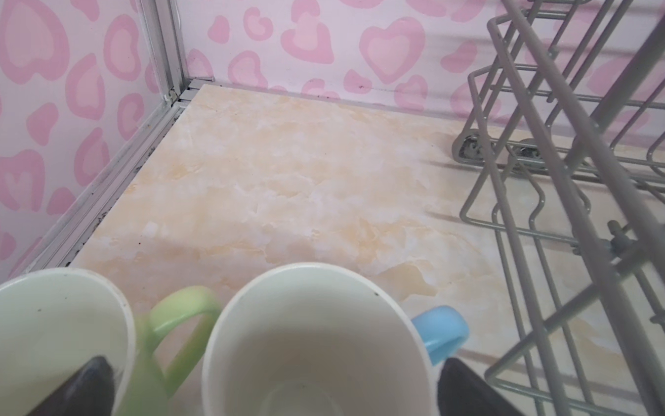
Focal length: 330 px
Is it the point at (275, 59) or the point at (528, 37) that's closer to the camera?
Out of the point at (275, 59) and the point at (528, 37), closest to the camera is the point at (528, 37).
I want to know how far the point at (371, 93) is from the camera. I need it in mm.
From the lens, the point at (371, 93) is about 449mm away.
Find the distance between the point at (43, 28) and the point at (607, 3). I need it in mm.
In the real scene, the point at (43, 28) and the point at (607, 3) are separated by 450mm, point to point.
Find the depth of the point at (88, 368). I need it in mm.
The distance between the lens and the point at (88, 368) is 78mm.
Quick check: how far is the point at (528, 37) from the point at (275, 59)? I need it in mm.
The distance separating the point at (528, 37) and the point at (275, 59) is roughly 312mm.
